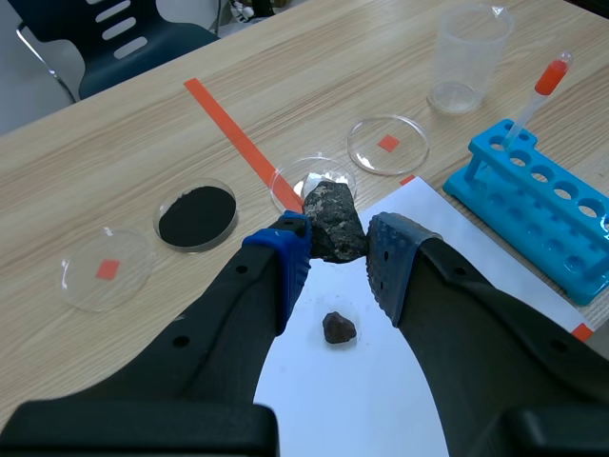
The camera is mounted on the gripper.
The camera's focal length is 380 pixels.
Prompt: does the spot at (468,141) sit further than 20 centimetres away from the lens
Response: yes

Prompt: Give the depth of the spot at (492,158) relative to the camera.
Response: ~31.6 centimetres

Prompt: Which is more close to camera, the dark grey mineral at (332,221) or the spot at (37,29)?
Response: the dark grey mineral at (332,221)

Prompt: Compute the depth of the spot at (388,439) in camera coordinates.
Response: ~27.3 centimetres

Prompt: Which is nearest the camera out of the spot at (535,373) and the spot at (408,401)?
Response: the spot at (535,373)

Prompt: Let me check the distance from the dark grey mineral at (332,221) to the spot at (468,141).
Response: ~34.8 centimetres

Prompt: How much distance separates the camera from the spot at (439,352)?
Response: ~10.3 centimetres

